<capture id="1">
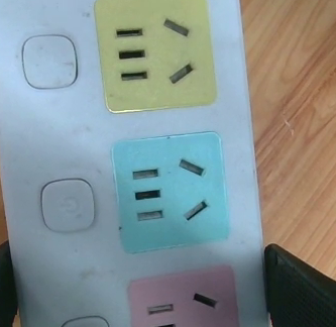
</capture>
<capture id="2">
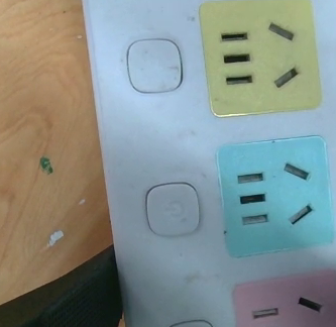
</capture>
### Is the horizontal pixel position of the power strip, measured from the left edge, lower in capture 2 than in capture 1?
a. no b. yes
a.

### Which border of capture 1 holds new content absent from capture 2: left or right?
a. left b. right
b.

